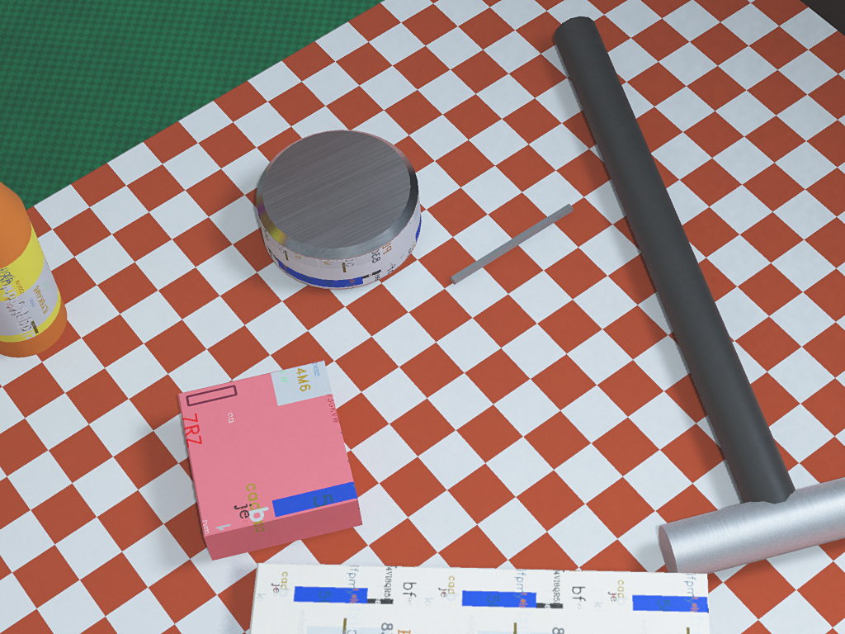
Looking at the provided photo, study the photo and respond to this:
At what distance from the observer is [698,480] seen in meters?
0.818

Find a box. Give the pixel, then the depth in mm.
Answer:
(268,461), 805 mm

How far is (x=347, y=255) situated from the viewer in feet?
2.831

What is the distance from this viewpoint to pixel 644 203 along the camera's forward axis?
0.880 metres

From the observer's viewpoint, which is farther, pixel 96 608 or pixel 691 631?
pixel 96 608

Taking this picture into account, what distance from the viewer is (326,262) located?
0.866m

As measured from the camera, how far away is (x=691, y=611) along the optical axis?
22.53 inches

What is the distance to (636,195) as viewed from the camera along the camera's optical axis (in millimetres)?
885

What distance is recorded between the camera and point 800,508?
0.778 metres

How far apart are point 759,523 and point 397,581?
0.250 metres

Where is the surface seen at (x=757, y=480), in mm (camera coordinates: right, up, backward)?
(155, -76, -790)

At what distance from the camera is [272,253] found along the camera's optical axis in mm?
890

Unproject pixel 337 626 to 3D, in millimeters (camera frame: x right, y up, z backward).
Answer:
(-29, -105, -576)

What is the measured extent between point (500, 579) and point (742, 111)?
17.30 inches

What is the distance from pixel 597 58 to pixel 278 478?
304mm

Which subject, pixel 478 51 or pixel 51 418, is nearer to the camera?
pixel 51 418

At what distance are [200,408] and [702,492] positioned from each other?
244 mm

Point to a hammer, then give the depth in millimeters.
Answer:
(701, 344), 832 millimeters

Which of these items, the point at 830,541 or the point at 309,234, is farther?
the point at 309,234
